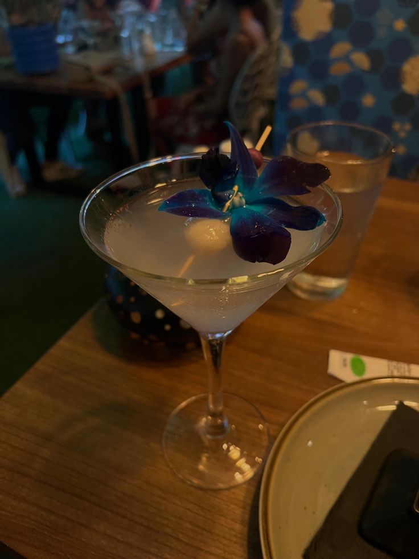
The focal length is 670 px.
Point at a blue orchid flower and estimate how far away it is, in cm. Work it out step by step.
Pixel: (253, 199)
Edge pixels: (164, 201), (323, 215)
Apparent size = √((323 - 164)² + (215 - 201)²) = 160 px
True size ≈ 7.3 cm
Distance = focal length · true size / apparent size = 670 · 7.3 / 160 = 30.6 cm
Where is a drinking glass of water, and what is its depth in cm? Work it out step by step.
Pixel: (353, 191)
Edge pixels: (329, 298), (349, 124)
Apparent size = √((349 - 329)² + (298 - 124)²) = 175 px
True size ≈ 10.9 cm
Distance = focal length · true size / apparent size = 670 · 10.9 / 175 = 41.7 cm
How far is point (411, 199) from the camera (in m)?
0.510
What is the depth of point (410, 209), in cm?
49.6
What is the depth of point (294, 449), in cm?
32.8
